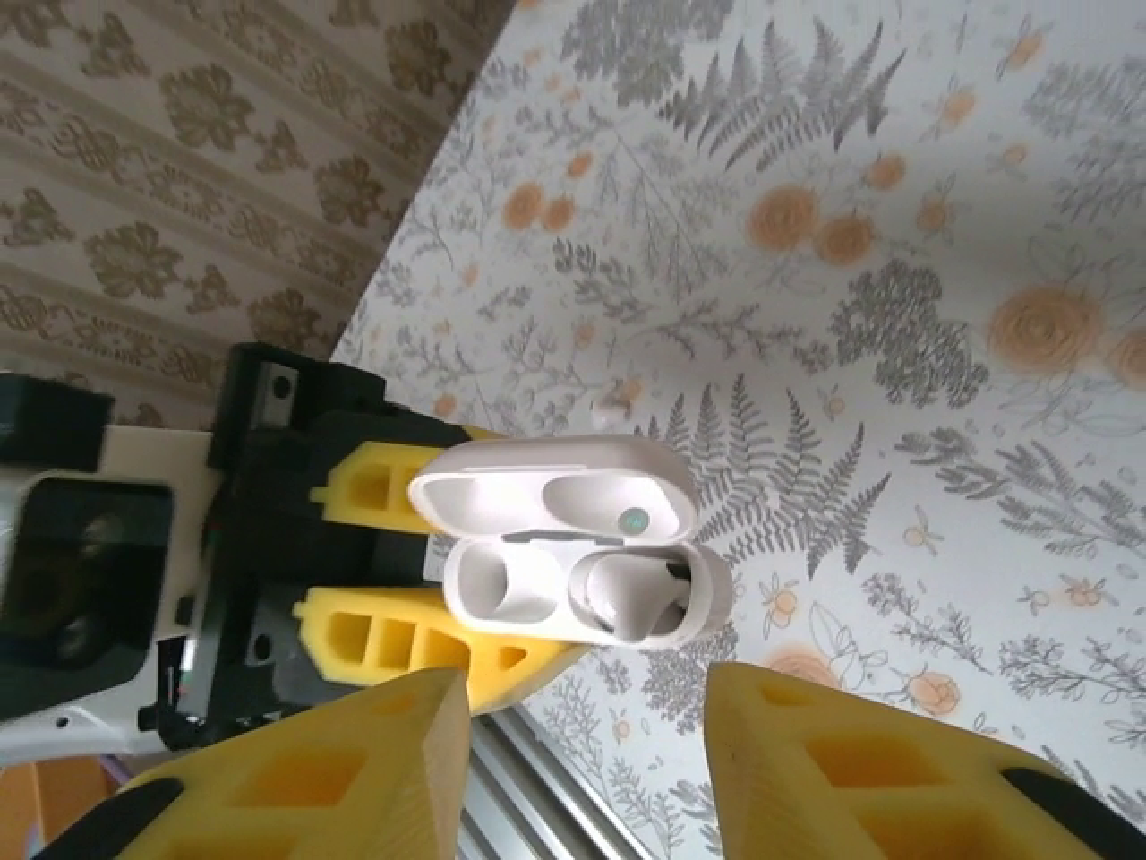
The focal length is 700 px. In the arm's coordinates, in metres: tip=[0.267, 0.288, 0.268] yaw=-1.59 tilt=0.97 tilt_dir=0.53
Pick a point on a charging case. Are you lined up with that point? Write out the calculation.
Charging case: pixel (575, 527)
Spot straight below the gripper: (960, 679)
Gap right in the picture ≈ -0.021 m
Gap up in the picture ≈ 0.030 m
Picture right, in the arm's axes = (cos(yaw), sin(yaw)) = (cos(-1.59), sin(-1.59)) = (-0.019, -1.000)
Picture up, in the arm's axes = (-sin(yaw), cos(yaw)) = (1.000, -0.019)
Move = gap right × picture right + gap up × picture up = -0.021 × (-0.019, -1.000) + 0.030 × (1.000, -0.019) = (0.030, 0.020) m
Goal = tip + move = (0.267, 0.288) + (0.030, 0.020) = (0.297, 0.308) m
Length of the move = √(0.030² + 0.020²) = 0.036 m
Lined up (within 0.02 m)? 0.036 ≥ 0.02, so no
